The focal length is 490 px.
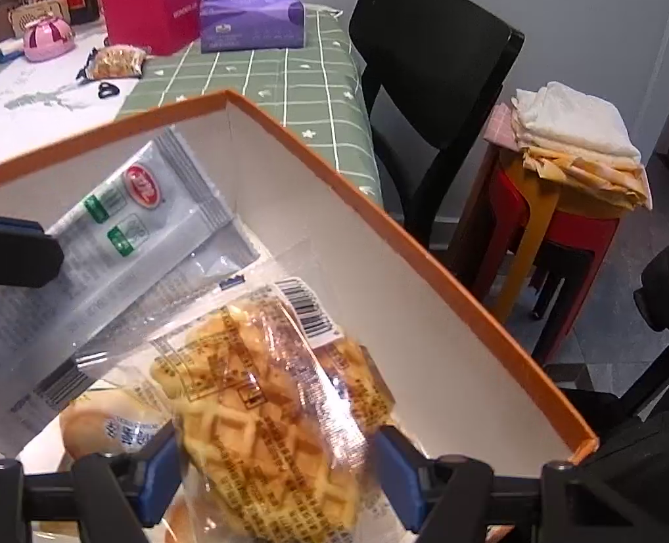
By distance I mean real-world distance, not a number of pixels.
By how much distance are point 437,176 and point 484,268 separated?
432 millimetres

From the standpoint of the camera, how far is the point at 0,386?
0.454ft

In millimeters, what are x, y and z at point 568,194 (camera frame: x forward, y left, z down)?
(783, -408, -139)

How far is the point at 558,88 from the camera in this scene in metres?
0.858

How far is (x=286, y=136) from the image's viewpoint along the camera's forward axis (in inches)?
10.32

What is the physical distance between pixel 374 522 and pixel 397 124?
2.641 ft

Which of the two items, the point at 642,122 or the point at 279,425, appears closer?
the point at 279,425

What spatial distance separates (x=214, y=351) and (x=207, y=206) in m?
0.065

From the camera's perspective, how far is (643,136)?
1.089 metres

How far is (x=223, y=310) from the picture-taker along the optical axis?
0.149 m

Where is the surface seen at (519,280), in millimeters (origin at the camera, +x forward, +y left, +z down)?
(907, -358, 11)

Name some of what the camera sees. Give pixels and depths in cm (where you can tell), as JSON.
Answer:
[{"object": "orange-rimmed cardboard box", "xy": [422, 262], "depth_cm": 20.2}, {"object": "clear-wrapped waffle pastry", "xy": [271, 407]}, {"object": "black chair", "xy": [429, 72], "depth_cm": 56.5}, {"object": "wrapped round bun", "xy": [107, 430]}, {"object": "purple tissue pack", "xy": [252, 16], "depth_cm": 61.7}, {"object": "flat grey snack packet", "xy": [107, 269], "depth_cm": 16.1}]

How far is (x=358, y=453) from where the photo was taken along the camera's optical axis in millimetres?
135

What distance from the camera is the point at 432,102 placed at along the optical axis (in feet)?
1.833

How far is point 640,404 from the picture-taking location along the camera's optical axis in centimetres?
61.4

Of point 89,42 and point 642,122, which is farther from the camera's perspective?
point 642,122

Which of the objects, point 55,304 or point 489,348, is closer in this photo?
point 55,304

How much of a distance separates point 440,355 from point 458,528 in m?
0.146
